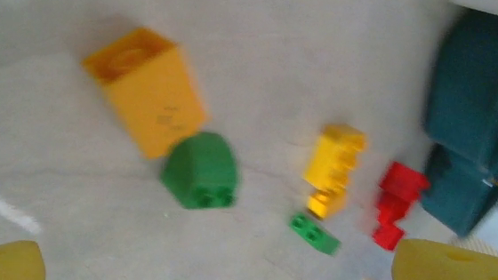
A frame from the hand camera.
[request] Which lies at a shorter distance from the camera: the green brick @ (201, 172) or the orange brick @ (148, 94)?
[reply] The orange brick, it seems.
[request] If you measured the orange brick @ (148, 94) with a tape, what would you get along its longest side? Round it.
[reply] Estimated 5 cm.
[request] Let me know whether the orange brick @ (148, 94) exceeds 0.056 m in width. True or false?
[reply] false
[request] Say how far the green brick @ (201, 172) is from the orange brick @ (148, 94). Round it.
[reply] Straight line: 6 cm.
